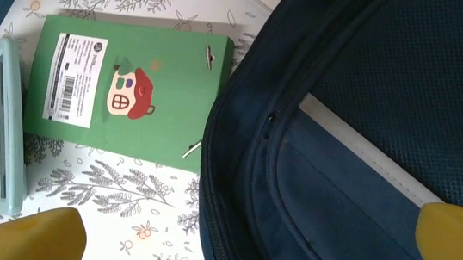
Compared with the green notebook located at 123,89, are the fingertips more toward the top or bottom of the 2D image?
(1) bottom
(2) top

1

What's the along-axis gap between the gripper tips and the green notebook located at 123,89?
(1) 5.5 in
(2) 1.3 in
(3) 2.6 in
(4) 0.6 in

1

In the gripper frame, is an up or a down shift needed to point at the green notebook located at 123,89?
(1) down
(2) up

1

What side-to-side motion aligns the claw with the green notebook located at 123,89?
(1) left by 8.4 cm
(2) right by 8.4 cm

1

